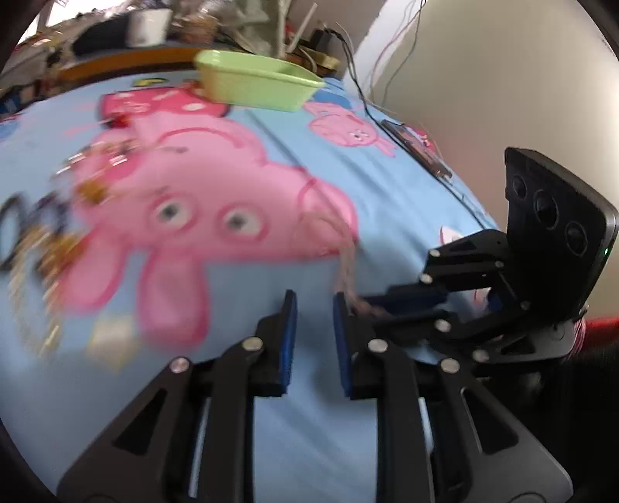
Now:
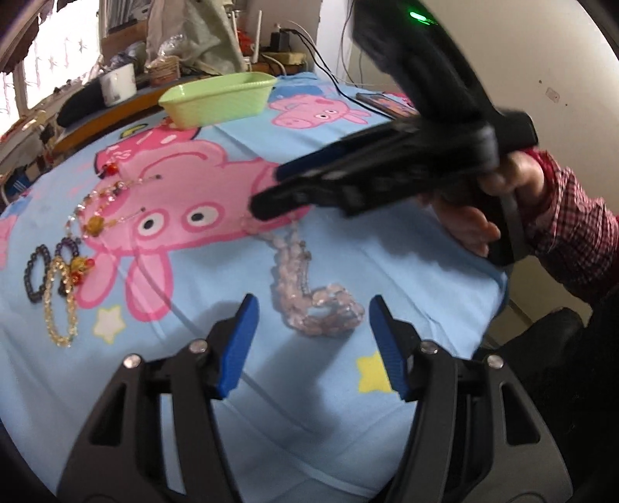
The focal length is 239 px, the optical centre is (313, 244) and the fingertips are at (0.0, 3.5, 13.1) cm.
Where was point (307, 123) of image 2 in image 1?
[343, 140]
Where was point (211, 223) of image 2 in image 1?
[255, 237]
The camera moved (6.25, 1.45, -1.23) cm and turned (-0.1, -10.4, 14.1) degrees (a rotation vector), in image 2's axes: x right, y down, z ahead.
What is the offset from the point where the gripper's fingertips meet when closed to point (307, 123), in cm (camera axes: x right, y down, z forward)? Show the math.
In image 1: (343, 140)
Lens distortion: small
With the camera's turn undone = (343, 140) rotated by (0.1, 10.4, -14.1) degrees = (360, 127)
Disparity in x = 360 - 307 = 53 px
Pixels from centre = 360 - 313 = 47 px
Depth = (focal length * move right - pixels from centre * move ahead) / disparity = (239 * 6.25 - 47 * (-1.23)) / 53 = (1493.75 - (-57.81)) / 53 = 1551.56 / 53 = 29.3 cm
Right of the camera: about -0.8 cm
Down from the camera: about -16.4 cm
Offset = (right, down, depth) - fingertips = (-0.8, -16.4, 29.3) - (0.0, 3.5, 13.1) = (-0.8, -19.9, 16.2) cm
Between the fingers? no
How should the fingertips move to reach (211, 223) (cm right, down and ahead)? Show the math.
In image 1: (255, 237)
Lens distortion: small
With the camera's turn undone = (255, 237) rotated by (0.1, 10.4, -14.1) degrees = (299, 246)
Disparity in x = 299 - 211 = 88 px
Pixels from centre = 299 - 313 = -14 px
Depth = (focal length * move right - pixels from centre * move ahead) / disparity = (239 * 6.25 - (-14) * (-1.23)) / 88 = (1493.75 - 17.22) / 88 = 1476.53 / 88 = 16.8 cm
Right of the camera: about -7.6 cm
Down from the camera: about -1.5 cm
Offset = (right, down, depth) - fingertips = (-7.6, -1.5, 16.8) - (0.0, 3.5, 13.1) = (-7.6, -5.0, 3.7) cm
Between the fingers? no
